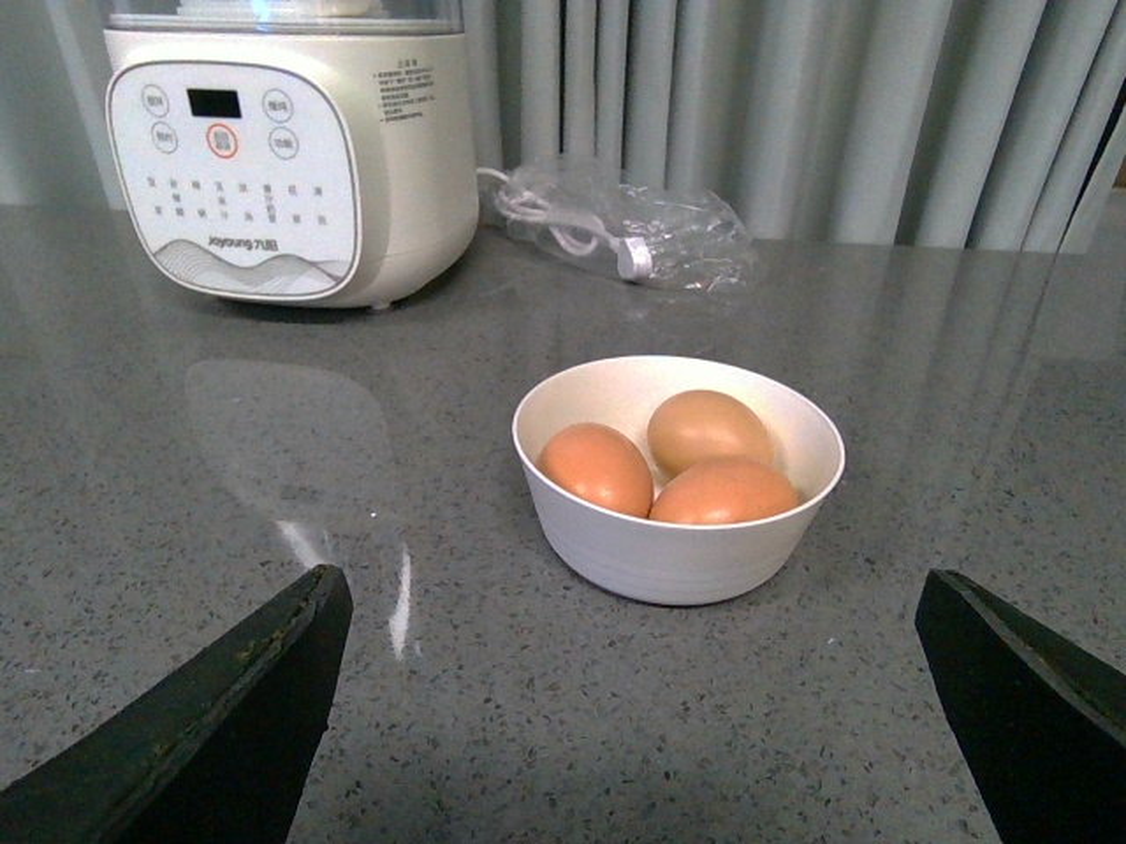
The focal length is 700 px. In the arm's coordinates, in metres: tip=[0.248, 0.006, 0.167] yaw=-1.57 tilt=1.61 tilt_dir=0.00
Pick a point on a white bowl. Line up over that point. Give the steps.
White bowl: at (639, 558)
Going straight down, the gripper lands: below the image
Error right in the image ≈ 0.014 m
Error up in the image ≈ 0.098 m
Image right, in the arm's axes = (cos(yaw), sin(yaw)) = (cos(-1.57), sin(-1.57)) = (0.001, -1.000)
Image up, in the arm's axes = (-sin(yaw), cos(yaw)) = (1.000, 0.001)
Move = error right × image right + error up × image up = 0.014 × (0.001, -1.000) + 0.098 × (1.000, 0.001) = (0.098, -0.014) m
Goal = tip + move = (0.248, 0.006) + (0.098, -0.014) = (0.346, -0.008) m
Distance to move = √(0.098² + (-0.014)²) = 0.099 m
Already lined up (within 0.02 m)? 0.099 ≥ 0.02, so no
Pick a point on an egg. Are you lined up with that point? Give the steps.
Egg: at (588, 458)
Going straight down, the gripper lands: below the image
Error right in the image ≈ -0.001 m
Error up in the image ≈ 0.137 m
Image right, in the arm's axes = (cos(yaw), sin(yaw)) = (cos(-1.57), sin(-1.57)) = (0.001, -1.000)
Image up, in the arm's axes = (-sin(yaw), cos(yaw)) = (1.000, 0.001)
Move = error right × image right + error up × image up = -0.001 × (0.001, -1.000) + 0.137 × (1.000, 0.001) = (0.137, 0.001) m
Goal = tip + move = (0.248, 0.006) + (0.137, 0.001) = (0.385, 0.007) m
Distance to move = √(0.137² + 0.001²) = 0.137 m
Lined up (within 0.02 m)? 0.137 ≥ 0.02, so no
